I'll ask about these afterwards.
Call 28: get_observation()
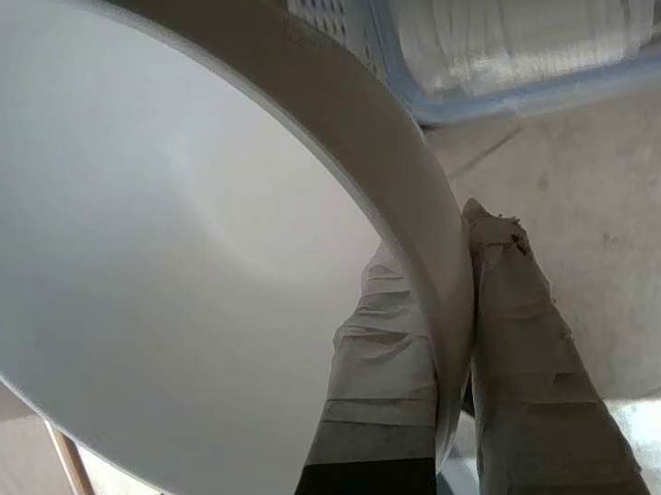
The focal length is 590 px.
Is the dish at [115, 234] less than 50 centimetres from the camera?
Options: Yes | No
Yes
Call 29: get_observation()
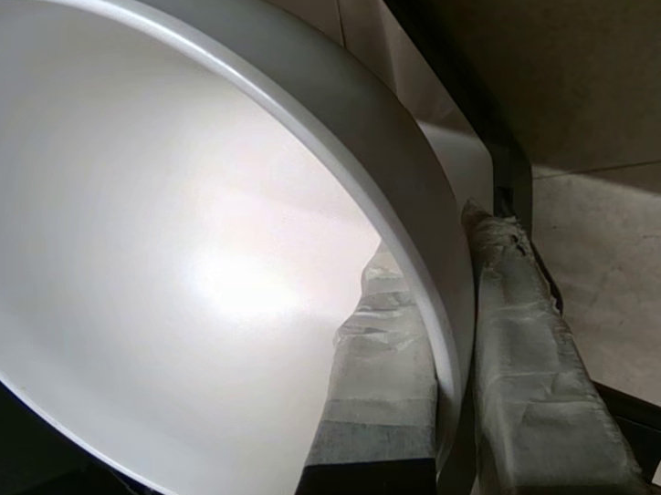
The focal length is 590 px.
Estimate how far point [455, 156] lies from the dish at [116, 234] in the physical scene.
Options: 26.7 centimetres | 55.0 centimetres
26.7 centimetres
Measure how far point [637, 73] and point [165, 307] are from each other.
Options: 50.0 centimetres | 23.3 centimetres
50.0 centimetres
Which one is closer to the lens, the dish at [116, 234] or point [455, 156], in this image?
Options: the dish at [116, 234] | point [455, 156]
the dish at [116, 234]
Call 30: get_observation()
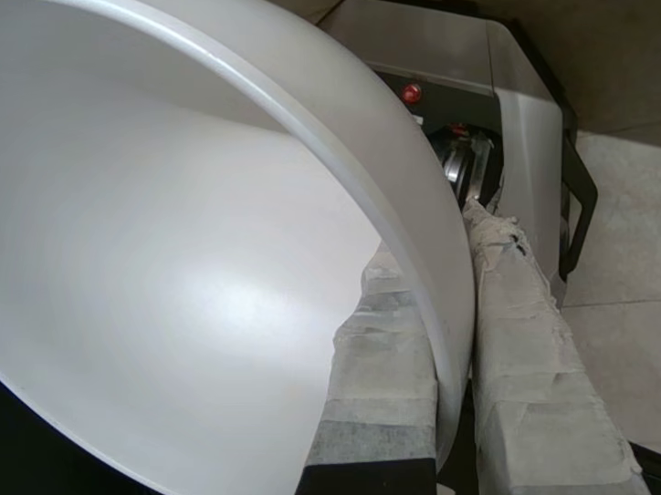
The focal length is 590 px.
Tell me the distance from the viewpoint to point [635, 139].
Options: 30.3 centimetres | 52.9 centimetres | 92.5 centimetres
92.5 centimetres
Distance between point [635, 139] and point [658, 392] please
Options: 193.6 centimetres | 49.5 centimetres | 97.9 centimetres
49.5 centimetres
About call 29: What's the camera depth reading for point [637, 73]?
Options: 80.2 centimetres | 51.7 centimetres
51.7 centimetres
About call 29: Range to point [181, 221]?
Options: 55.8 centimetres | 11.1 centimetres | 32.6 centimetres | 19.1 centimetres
19.1 centimetres
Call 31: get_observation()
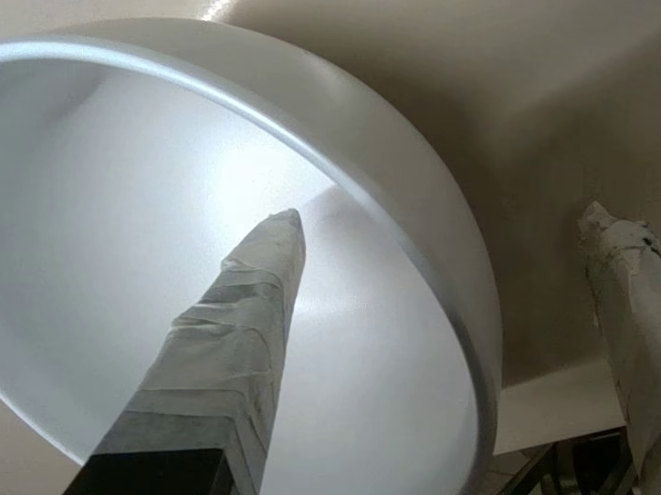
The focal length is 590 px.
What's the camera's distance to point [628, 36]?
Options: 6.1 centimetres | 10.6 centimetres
10.6 centimetres
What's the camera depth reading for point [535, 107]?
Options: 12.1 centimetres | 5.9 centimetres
12.1 centimetres
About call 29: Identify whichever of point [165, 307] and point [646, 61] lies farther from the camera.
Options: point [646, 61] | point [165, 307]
point [646, 61]
